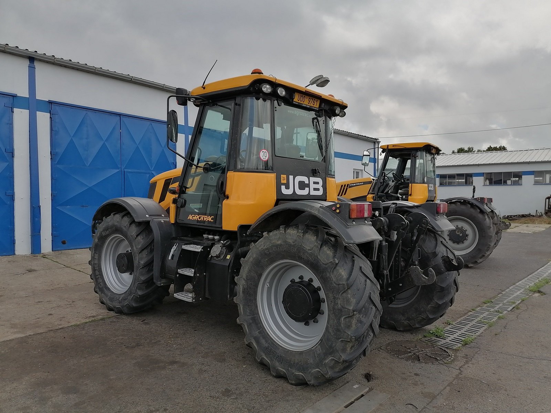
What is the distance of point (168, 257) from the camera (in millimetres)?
4324

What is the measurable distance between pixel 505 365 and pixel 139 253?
3.92 m

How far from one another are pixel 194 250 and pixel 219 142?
1.15 meters

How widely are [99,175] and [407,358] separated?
8673mm

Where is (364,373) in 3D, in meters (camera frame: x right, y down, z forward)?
(0.76, 1.43, 3.34)

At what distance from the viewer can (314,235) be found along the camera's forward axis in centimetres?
312

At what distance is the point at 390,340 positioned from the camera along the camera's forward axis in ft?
13.6

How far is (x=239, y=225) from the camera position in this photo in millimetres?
3760

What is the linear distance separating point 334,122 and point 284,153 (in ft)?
3.14

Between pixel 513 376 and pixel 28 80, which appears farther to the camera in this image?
pixel 28 80

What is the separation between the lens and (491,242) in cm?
820

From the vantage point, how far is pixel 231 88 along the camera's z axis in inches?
151

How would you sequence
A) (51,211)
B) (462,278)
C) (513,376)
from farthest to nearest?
(51,211), (462,278), (513,376)

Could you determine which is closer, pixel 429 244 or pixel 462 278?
pixel 429 244

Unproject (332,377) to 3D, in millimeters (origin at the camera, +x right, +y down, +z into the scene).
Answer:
(420, 1265, 2900)

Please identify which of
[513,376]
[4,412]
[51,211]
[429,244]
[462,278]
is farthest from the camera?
[51,211]

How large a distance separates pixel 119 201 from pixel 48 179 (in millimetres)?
5233

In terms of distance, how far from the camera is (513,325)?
464 cm

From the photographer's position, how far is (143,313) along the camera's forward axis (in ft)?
16.0

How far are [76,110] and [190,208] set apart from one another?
6.73 meters

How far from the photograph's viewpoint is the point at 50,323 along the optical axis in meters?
4.50

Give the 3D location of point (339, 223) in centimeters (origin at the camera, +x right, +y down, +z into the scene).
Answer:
(50, 13, 304)
